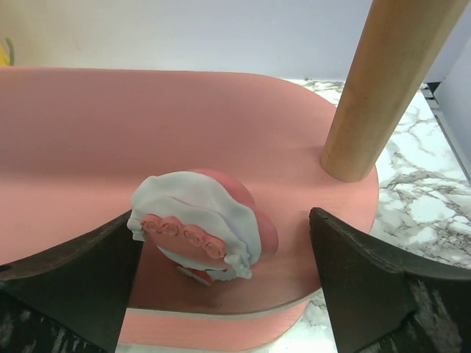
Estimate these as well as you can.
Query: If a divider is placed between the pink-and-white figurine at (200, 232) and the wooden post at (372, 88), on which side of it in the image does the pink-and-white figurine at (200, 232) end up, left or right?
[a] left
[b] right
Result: [a]
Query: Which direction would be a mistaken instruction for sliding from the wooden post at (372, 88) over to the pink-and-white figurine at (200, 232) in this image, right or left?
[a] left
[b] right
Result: [b]
